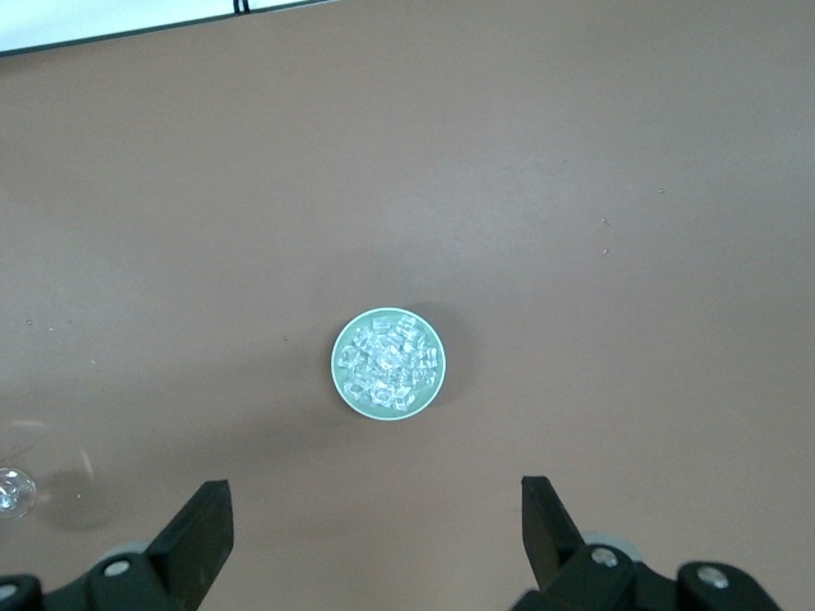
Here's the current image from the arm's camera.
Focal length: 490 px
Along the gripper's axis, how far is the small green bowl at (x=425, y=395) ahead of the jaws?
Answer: Ignoring sideways offset, the small green bowl at (x=425, y=395) is ahead of the fingertips along the gripper's pointing direction by 16.4 inches.
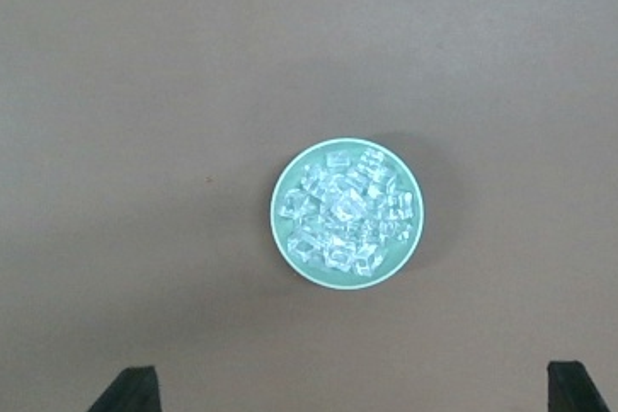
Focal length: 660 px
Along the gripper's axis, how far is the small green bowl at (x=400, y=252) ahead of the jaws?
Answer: Ignoring sideways offset, the small green bowl at (x=400, y=252) is ahead of the fingertips along the gripper's pointing direction by 16.4 inches.
